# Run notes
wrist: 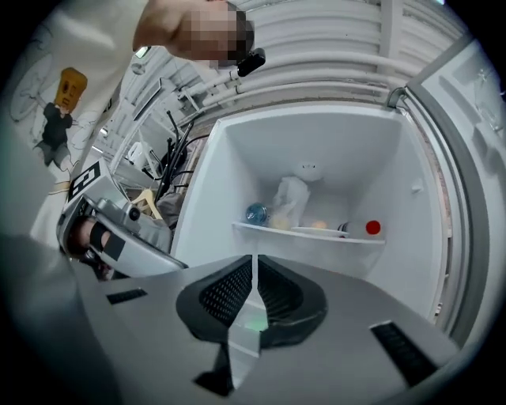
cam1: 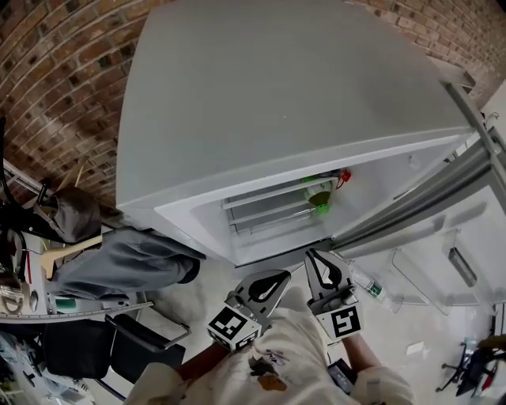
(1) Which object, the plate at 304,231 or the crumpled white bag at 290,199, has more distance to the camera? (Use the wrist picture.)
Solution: the crumpled white bag
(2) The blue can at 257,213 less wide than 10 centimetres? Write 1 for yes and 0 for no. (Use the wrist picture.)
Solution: 1
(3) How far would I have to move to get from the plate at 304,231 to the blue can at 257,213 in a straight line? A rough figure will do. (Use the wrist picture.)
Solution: 14 centimetres
